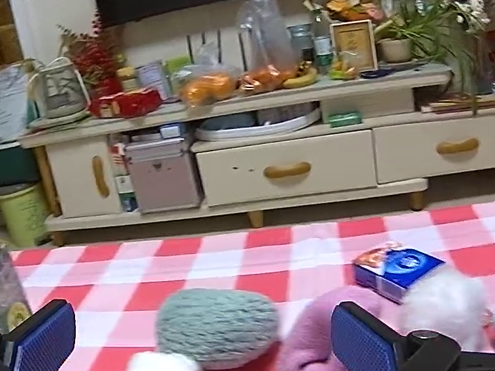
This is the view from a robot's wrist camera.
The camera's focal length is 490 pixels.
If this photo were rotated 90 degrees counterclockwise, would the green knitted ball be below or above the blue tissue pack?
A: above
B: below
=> B
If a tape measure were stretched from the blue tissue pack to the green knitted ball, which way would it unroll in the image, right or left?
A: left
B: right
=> A
